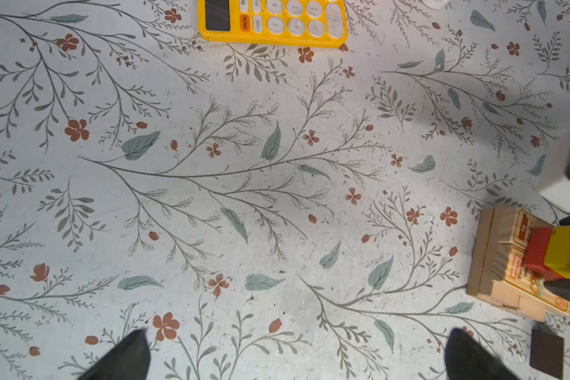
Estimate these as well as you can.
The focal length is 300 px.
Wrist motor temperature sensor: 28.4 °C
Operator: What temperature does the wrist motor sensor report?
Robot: The wrist motor sensor reports 28.4 °C.
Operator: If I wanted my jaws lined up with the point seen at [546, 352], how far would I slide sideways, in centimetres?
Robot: right: 21.5
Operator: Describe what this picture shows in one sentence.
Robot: A surface with a leafy floral pattern has a yellow calculator at the top and a light brown box-like object with red and yellow pieces at the right.
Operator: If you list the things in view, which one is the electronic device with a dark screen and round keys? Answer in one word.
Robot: Calculator
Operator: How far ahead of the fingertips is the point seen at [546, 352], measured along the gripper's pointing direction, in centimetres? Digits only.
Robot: 10.1
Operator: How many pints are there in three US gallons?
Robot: There are 24 US pints in three US gallons.
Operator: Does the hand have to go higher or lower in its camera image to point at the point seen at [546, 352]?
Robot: down
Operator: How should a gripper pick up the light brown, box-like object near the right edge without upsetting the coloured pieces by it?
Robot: Move the coloured pieces clear first, then grip it gently by its sides and lift it slowly.
